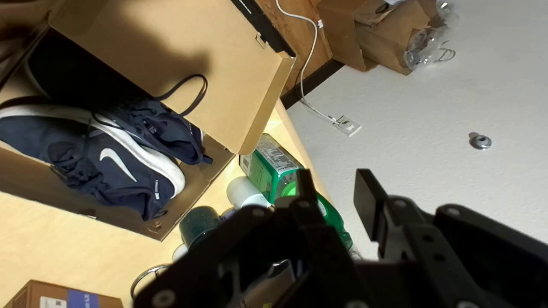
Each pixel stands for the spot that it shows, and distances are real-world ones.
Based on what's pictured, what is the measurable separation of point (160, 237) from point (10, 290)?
33.4 cm

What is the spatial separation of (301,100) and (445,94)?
719 millimetres

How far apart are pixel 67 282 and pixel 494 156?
127.8 centimetres

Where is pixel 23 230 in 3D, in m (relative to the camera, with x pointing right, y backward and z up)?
(-0.462, -0.576, -0.139)

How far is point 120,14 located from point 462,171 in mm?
1112

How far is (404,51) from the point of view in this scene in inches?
53.94

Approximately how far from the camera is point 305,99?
1744 millimetres

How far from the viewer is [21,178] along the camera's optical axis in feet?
1.541

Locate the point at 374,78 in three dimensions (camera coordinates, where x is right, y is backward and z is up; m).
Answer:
(0.496, -1.579, 0.385)

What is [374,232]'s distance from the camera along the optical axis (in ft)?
0.466

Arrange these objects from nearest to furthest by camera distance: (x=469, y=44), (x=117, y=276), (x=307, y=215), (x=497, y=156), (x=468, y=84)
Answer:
(x=307, y=215), (x=117, y=276), (x=497, y=156), (x=468, y=84), (x=469, y=44)

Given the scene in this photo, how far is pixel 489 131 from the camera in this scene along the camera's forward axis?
1124 mm

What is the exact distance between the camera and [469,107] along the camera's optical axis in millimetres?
1222

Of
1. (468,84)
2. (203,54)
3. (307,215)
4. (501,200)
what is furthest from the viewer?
(468,84)

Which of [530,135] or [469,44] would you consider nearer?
[530,135]

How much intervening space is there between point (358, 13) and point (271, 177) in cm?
119.4

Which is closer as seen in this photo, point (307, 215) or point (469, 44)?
point (307, 215)

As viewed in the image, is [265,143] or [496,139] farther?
[496,139]

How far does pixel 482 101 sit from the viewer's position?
1.207 m

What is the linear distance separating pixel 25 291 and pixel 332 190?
1003mm

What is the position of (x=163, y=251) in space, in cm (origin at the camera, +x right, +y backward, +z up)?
(-27.8, -77.6, -23.9)

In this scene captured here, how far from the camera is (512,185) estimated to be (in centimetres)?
98.3

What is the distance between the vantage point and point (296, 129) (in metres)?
1.626
